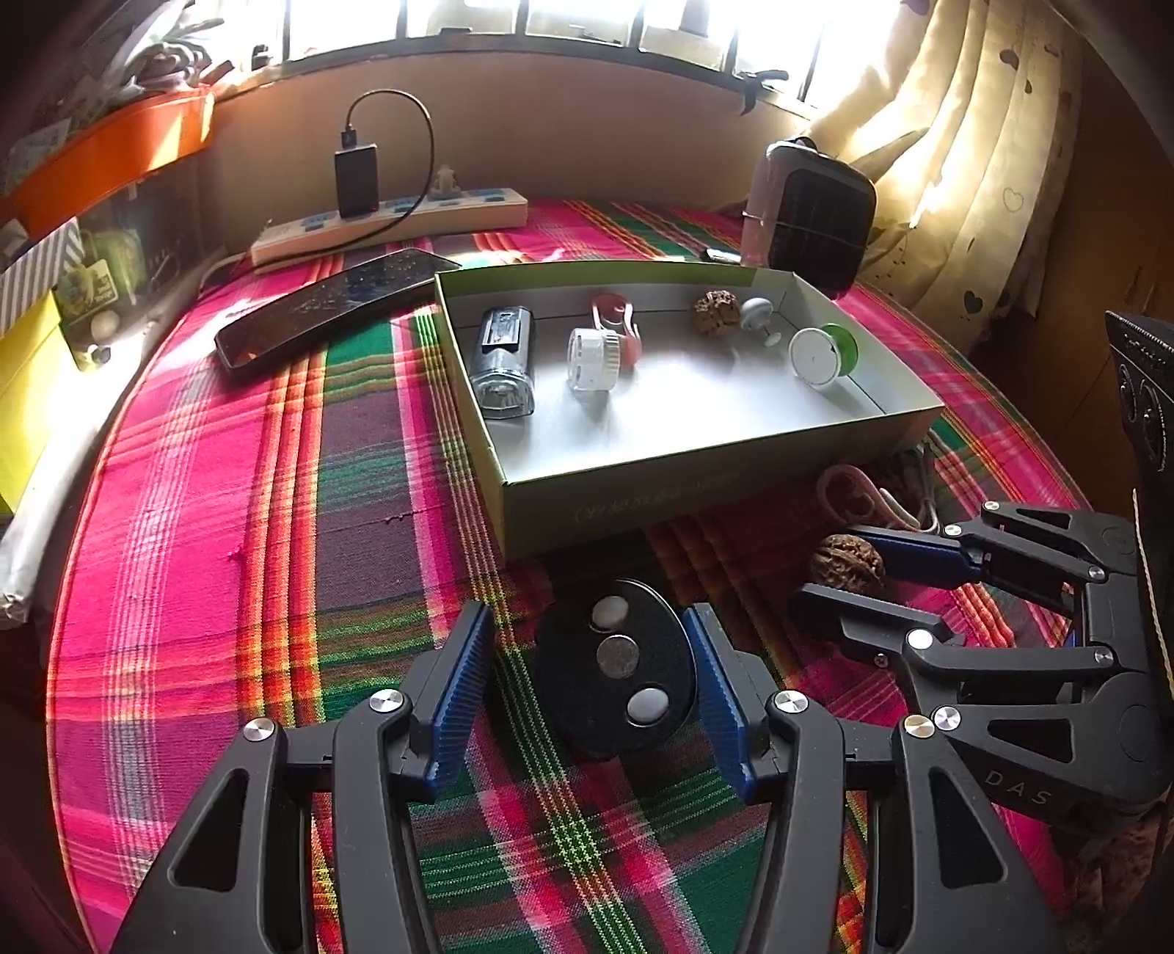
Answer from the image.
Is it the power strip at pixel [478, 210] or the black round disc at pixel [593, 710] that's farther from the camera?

The power strip

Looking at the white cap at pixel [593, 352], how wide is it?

0.9 inches

